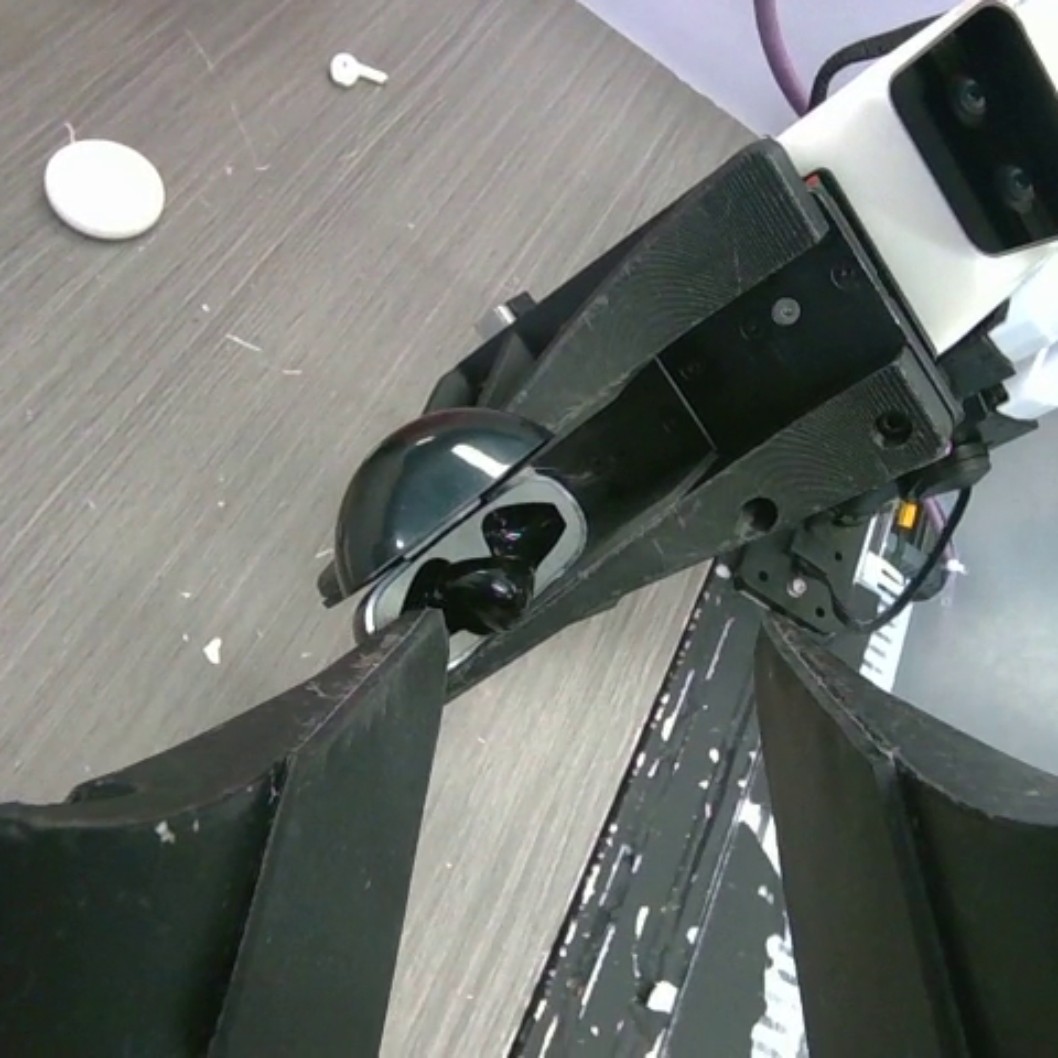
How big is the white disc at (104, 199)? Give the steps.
Physical size ≈ 4.7 cm
Opposite edges: (104, 142), (104, 239)
Apparent size = 239 - 142 = 97 px
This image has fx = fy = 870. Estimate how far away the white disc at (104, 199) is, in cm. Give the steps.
Depth = focal length · physical size / apparent size = 870 · 4.7 / 97 = 42.2 cm
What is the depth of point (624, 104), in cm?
59.1
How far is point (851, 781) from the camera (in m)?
0.089
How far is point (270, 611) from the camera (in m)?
0.379
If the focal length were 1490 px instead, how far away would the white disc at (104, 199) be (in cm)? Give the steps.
Depth = focal length · physical size / apparent size = 1490 · 4.7 / 97 = 72.2 cm
